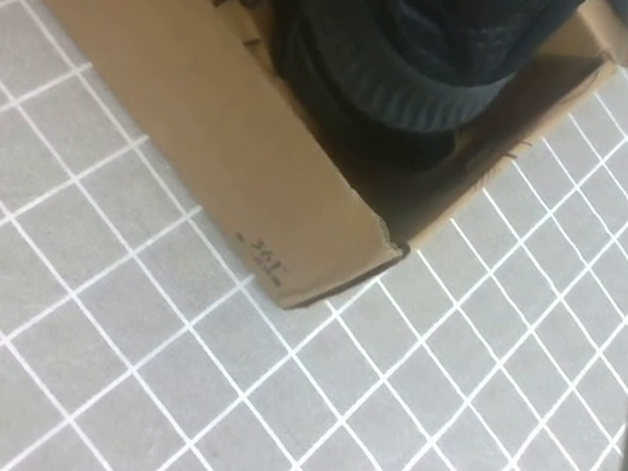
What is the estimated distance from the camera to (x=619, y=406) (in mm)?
614

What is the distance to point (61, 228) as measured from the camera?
0.463 m

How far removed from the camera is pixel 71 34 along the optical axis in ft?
1.620

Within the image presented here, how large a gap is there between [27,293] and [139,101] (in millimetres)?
117

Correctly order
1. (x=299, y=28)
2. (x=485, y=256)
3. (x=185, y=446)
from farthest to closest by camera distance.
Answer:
(x=485, y=256) > (x=299, y=28) > (x=185, y=446)

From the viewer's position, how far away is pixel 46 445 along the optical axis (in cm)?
42.7

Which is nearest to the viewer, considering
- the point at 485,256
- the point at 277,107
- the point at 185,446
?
the point at 277,107

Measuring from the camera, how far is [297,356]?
505 mm

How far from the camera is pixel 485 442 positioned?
550 millimetres

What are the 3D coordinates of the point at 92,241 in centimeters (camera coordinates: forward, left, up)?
(46.8, 11.5, -0.3)

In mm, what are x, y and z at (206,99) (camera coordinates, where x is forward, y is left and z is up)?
(438, 52, 66)

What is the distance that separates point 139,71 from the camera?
466 millimetres

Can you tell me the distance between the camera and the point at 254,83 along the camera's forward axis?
40.3 cm

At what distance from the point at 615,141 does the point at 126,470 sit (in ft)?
1.505

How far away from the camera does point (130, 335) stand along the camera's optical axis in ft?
1.519

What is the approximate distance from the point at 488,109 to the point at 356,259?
20.9 cm

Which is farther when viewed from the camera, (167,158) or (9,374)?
(167,158)

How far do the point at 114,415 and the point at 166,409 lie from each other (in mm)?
27

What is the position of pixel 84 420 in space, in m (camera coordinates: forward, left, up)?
(0.439, 0.112, -0.091)

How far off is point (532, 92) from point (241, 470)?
11.50 inches

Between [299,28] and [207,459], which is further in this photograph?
[299,28]

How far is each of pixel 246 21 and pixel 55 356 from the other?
0.769ft

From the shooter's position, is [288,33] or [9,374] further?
[288,33]
